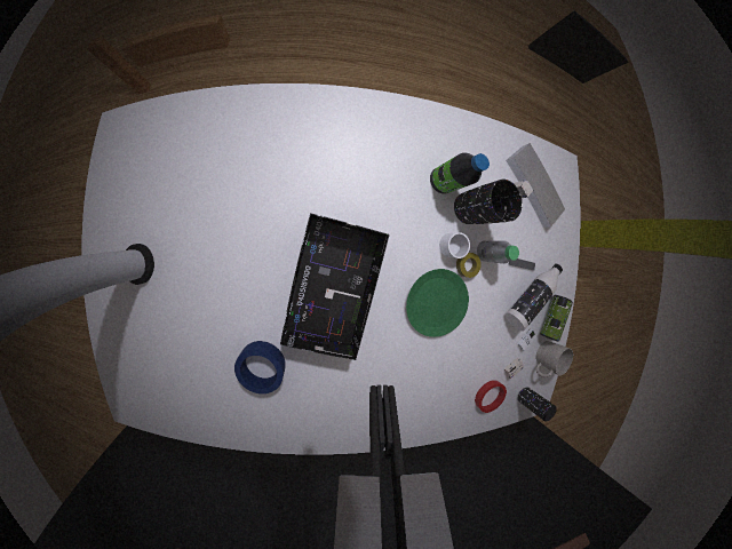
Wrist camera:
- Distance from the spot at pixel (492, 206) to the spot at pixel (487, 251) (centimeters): 14
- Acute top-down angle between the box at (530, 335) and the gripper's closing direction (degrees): 42
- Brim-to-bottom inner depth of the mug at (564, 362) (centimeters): 9
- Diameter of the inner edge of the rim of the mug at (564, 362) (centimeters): 8
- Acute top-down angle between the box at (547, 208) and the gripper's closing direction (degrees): 50
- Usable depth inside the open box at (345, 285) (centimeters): 8
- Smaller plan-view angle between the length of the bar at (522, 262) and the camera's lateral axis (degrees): 9
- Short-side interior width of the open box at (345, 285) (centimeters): 14
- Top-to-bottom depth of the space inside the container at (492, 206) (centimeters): 14
